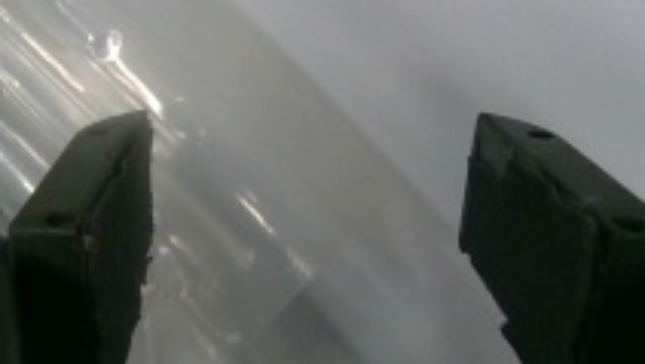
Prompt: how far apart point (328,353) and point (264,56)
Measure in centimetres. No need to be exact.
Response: about 6 centimetres

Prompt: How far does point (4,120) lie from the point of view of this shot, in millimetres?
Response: about 126 millimetres

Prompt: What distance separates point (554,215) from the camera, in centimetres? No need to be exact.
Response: about 8 centimetres

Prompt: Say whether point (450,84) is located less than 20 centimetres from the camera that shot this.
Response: yes

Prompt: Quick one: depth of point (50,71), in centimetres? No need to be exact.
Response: about 13 centimetres

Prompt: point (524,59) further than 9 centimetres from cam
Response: yes

